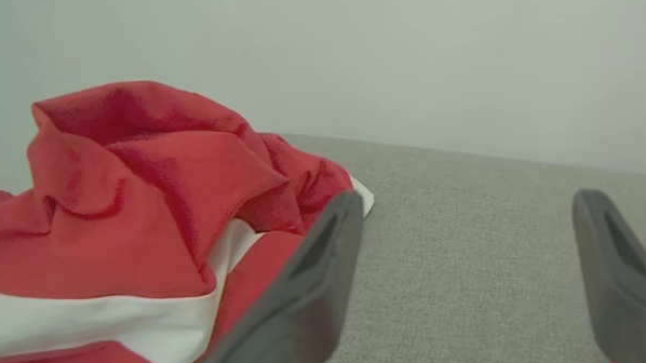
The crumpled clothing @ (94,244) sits 0.239 metres from the camera.
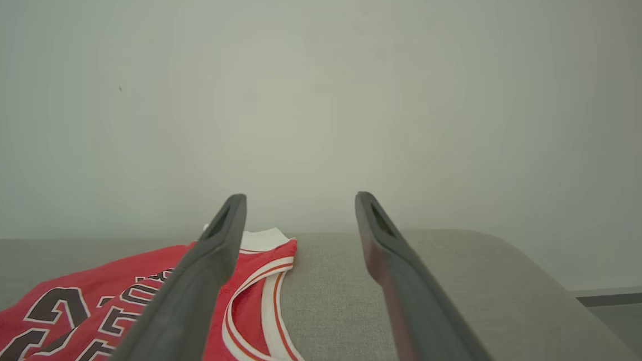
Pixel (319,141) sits 0.539 metres from the camera.
